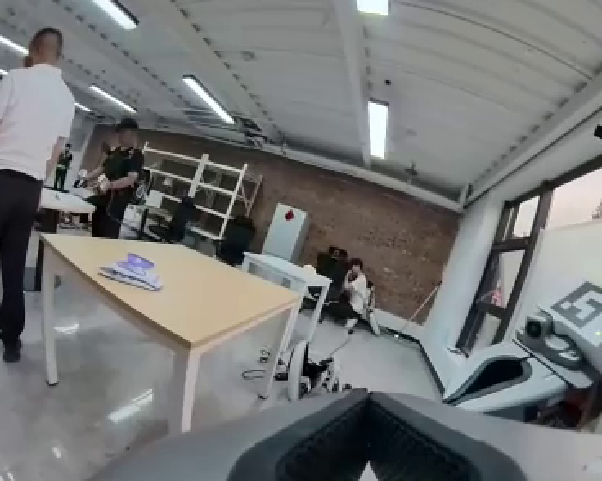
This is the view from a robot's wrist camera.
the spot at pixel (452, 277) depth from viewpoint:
3.42 m
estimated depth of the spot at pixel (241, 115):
4.51 m
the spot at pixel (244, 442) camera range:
0.06 m
